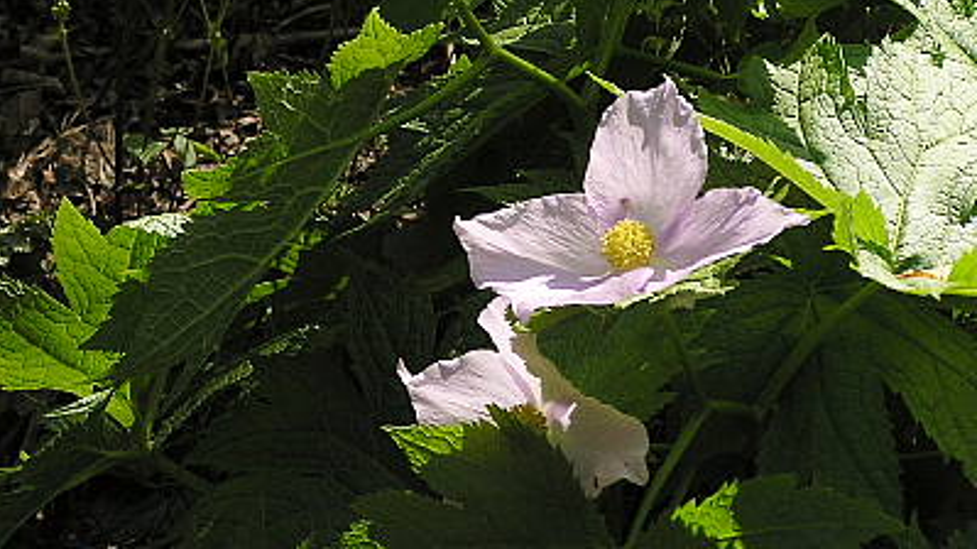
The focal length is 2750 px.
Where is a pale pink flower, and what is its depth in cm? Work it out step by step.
Pixel: (623, 216)
Edge pixels: (471, 275), (755, 189)
Apparent size = sqrt((755 - 471)**2 + (275 - 189)**2) = 297 px
Actual size ~ 6.1 cm
Distance from the camera = focal length * actual size / apparent size = 2750 * 6.1 / 297 = 56.5 cm
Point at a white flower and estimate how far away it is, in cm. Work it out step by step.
Pixel: (537, 393)
Edge pixels: (400, 363), (645, 459)
Apparent size = sqrt((645 - 400)**2 + (459 - 363)**2) = 263 px
Actual size ~ 5.6 cm
Distance from the camera = focal length * actual size / apparent size = 2750 * 5.6 / 263 = 58.6 cm
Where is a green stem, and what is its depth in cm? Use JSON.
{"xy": [493, 42], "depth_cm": 64.6}
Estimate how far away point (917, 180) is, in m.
0.595
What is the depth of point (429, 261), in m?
0.730
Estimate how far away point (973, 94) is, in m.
0.610
